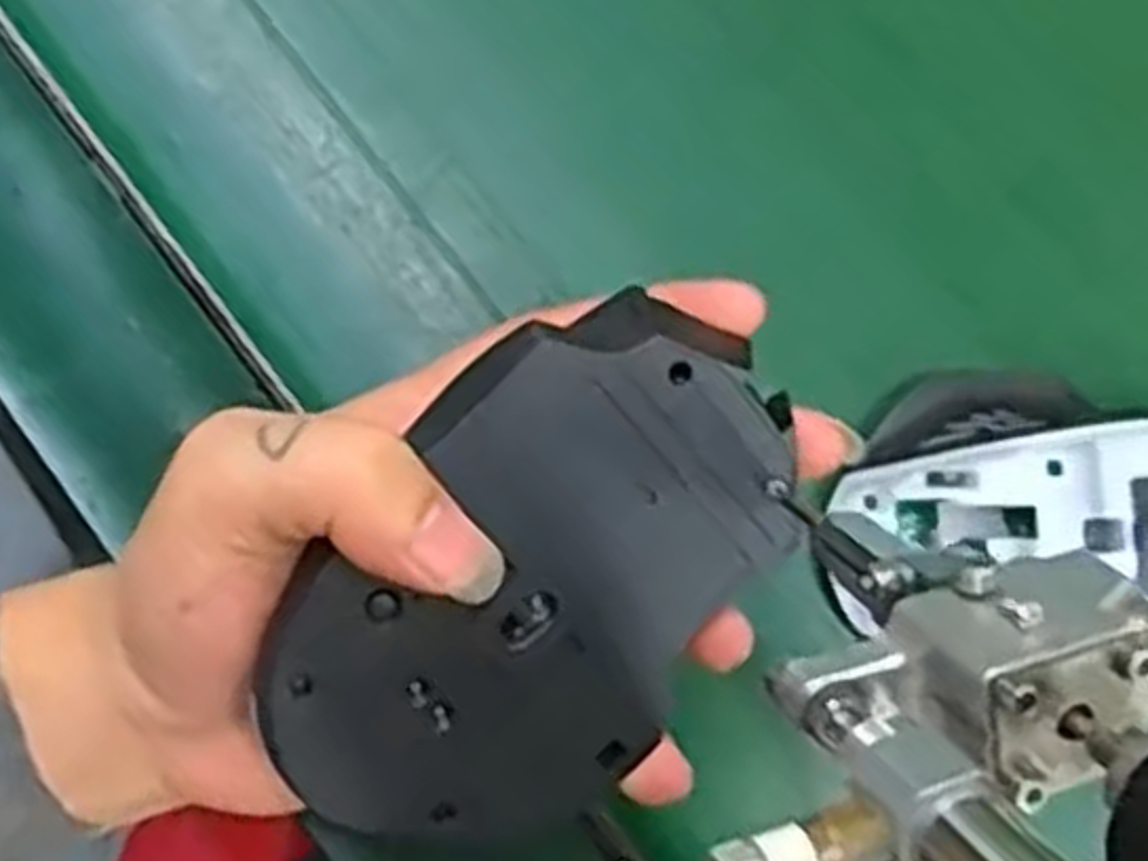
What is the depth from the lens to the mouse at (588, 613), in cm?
28.8
